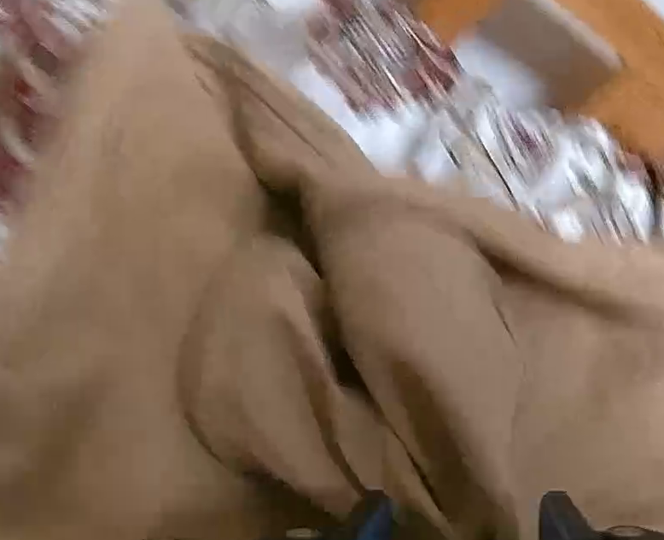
What's the spatial distance between the large tan garment near column 393, row 359 and point column 589, row 82?
Answer: About 0.481 m, straight-line.
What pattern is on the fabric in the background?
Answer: Blurry dark red and grey on white
What depth does the camera see the large tan garment near column 393, row 359 at?
Answer: Depth: 0.164 m.
Give me the depth of point column 589, row 82.
Answer: Roughly 0.542 m.
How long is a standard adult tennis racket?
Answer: A standard adult tennis racket is about 27 inches (69 cm) long.
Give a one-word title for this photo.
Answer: Laundry
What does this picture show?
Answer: A blurry close-up of crumpled tan fabric lying on a white patterned cloth, with dark gripper tips at the bottom edge and something orange at the top right.
